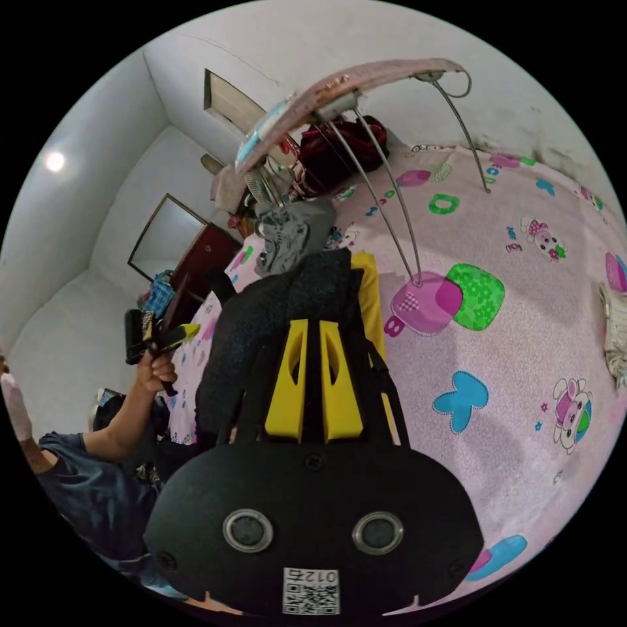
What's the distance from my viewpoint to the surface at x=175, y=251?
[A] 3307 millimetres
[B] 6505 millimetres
A
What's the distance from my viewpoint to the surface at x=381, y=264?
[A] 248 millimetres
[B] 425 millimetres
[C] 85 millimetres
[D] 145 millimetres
B
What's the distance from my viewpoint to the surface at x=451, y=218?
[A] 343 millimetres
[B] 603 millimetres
A
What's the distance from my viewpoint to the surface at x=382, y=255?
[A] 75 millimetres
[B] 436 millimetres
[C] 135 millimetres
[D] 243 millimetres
B
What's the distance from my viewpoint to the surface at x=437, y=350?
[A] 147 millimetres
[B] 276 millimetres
B
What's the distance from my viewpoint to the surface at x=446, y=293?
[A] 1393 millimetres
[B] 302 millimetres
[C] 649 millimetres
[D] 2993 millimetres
B
